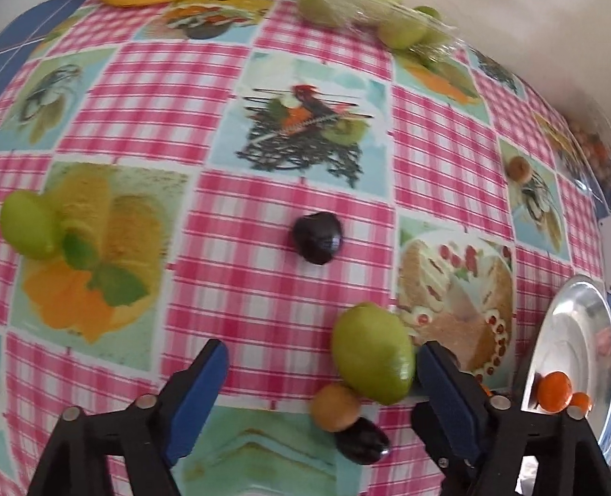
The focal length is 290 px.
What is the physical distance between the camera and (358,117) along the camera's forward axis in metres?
0.20

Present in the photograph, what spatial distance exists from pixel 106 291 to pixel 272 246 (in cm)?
9.9

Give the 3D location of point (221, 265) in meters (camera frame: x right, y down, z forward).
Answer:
(-0.045, 0.009, 0.149)

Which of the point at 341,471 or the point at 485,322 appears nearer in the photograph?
the point at 341,471

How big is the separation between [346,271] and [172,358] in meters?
0.11

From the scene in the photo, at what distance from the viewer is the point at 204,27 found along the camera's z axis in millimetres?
197

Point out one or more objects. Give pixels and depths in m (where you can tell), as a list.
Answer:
- small brown fruit [335, 408]: 0.122 m
- large green fruit [373, 354]: 0.120 m
- dark plum [362, 441]: 0.118 m
- small green fruit [29, 224]

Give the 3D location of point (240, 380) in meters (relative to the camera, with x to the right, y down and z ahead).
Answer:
(-0.034, 0.068, 0.135)

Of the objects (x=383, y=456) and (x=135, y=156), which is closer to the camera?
(x=383, y=456)

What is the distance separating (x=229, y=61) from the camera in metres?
0.19

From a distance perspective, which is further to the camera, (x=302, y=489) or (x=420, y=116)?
(x=420, y=116)

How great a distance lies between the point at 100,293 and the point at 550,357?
1.159 ft

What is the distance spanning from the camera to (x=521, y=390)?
14.2cm

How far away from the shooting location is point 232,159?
0.17 metres

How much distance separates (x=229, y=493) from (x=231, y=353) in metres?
0.08

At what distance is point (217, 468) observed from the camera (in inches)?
4.58

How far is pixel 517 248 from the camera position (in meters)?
0.20

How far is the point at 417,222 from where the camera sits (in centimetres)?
18.2
